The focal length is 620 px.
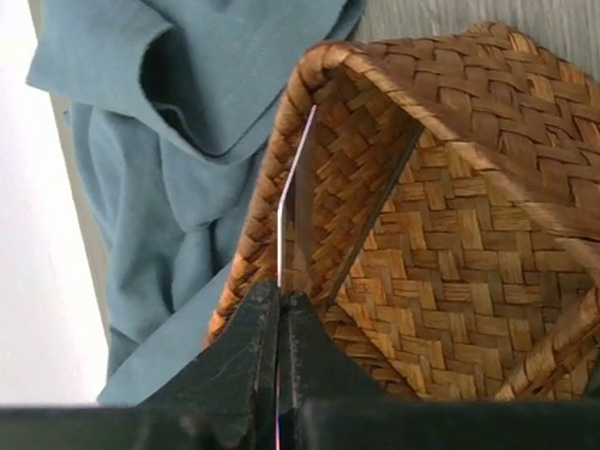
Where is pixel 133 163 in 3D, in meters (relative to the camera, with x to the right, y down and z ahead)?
(-0.079, -0.029, 0.293)

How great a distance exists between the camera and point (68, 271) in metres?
0.56

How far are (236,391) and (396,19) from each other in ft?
0.60

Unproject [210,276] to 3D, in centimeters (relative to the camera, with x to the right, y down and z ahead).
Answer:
(-4.4, 2.6, 31.0)

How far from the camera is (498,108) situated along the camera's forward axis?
0.15 metres

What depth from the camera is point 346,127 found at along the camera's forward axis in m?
0.20

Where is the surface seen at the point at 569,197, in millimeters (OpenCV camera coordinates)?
(55, -6, 127)

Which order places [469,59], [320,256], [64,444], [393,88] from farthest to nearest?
1. [320,256]
2. [469,59]
3. [393,88]
4. [64,444]

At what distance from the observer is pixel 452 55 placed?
0.552ft

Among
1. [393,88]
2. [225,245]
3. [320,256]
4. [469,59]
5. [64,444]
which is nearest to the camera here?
[64,444]

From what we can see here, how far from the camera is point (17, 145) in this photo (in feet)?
1.74

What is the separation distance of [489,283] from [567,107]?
0.08m

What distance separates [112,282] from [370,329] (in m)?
0.13

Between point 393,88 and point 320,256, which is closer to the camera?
point 393,88

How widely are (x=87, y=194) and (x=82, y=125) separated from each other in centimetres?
4.2

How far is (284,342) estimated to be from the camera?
10.7 centimetres

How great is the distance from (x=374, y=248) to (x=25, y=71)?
40.3 centimetres

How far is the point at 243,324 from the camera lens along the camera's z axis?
0.12 meters

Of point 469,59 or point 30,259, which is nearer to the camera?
point 469,59

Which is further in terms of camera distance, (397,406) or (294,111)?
(294,111)

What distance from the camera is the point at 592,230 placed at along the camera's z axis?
120 millimetres

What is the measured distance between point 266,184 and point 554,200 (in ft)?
0.29

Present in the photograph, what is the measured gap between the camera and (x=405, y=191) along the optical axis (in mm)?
247
